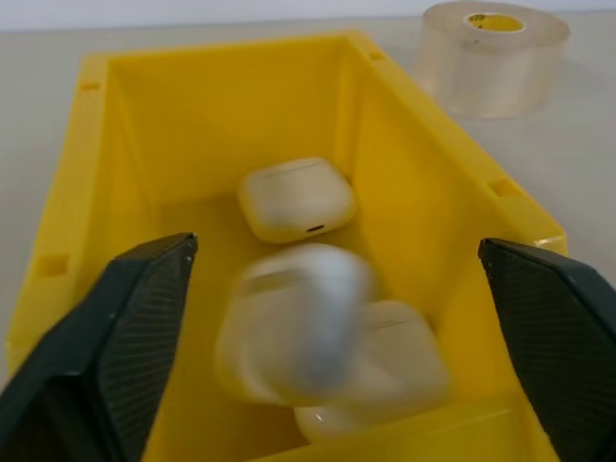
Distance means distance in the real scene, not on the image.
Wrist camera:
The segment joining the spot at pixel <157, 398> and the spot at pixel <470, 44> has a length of 12.2in.
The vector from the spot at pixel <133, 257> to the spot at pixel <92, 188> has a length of 1.8in.
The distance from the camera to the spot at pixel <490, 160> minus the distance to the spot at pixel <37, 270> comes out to 1.3in.
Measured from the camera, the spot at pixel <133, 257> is 3.2in away.
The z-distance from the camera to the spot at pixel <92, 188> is 4.5in.
